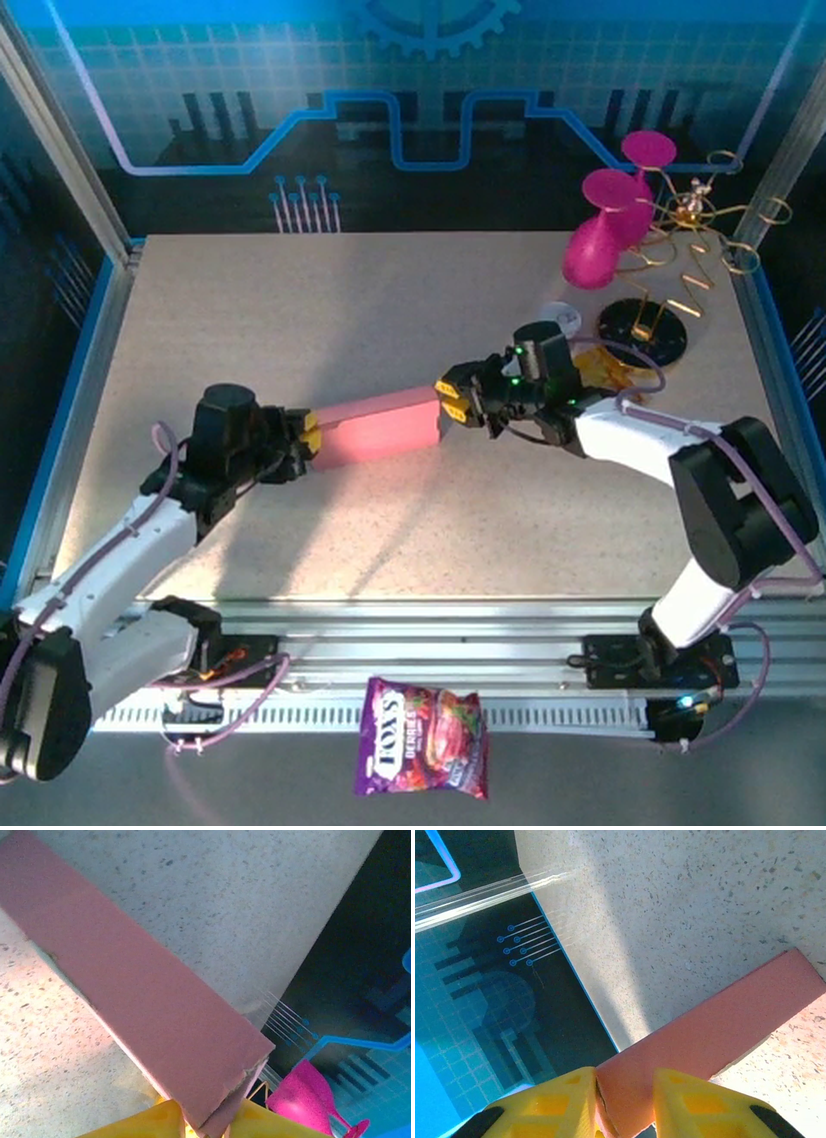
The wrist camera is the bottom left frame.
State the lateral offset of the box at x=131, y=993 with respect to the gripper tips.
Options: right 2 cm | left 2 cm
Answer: left 2 cm
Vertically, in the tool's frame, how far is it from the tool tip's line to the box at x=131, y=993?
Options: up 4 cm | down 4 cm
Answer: up 4 cm
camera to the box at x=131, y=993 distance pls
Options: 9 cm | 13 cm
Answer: 9 cm
